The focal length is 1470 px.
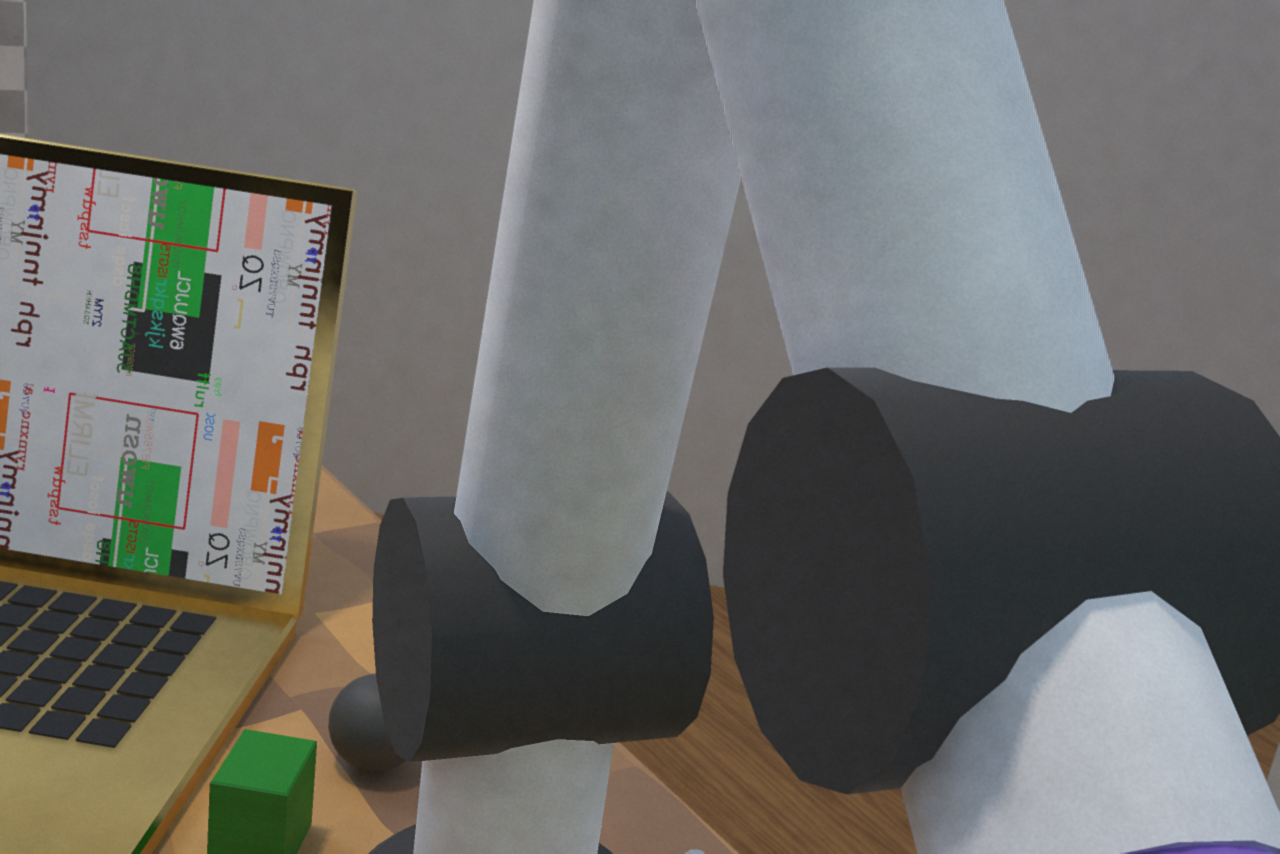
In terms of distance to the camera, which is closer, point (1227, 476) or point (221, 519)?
point (1227, 476)

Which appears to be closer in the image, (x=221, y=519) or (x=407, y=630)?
(x=407, y=630)

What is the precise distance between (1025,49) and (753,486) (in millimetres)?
2318

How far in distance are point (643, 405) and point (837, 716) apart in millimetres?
140

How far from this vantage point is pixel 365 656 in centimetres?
69.2

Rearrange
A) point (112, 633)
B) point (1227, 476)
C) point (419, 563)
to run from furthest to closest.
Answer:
point (112, 633), point (419, 563), point (1227, 476)

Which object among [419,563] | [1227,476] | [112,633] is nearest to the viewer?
[1227,476]

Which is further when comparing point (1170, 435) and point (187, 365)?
point (187, 365)

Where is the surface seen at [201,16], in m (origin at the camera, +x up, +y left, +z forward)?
(0.758, 0.810, 2.710)

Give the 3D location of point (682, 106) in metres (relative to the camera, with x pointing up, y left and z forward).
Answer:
(0.076, -0.010, 0.346)

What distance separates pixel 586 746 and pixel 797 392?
0.201 meters

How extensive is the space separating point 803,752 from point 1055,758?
0.186 feet

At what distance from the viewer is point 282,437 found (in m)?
0.686

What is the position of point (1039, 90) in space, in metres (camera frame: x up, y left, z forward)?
(0.563, -0.668, 2.454)

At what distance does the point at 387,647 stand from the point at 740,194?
87.61 inches

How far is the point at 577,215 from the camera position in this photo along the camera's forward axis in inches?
14.17

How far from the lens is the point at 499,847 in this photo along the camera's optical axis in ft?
1.471

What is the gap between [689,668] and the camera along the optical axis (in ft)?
1.424

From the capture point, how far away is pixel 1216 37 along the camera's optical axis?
7.788ft

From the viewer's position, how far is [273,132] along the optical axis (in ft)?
9.033

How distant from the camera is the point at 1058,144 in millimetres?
2475

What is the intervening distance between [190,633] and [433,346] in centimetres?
218.2

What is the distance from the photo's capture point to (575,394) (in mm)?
382
